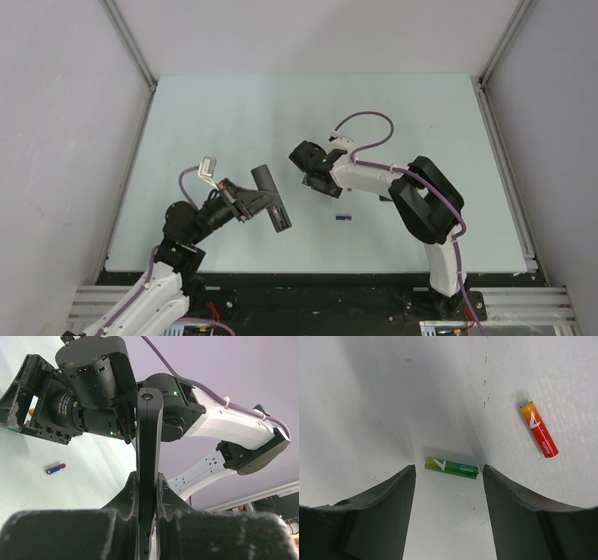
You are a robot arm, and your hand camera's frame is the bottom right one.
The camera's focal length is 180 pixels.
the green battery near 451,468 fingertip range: 4 mm
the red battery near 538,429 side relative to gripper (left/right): right
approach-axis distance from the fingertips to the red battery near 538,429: 10 mm
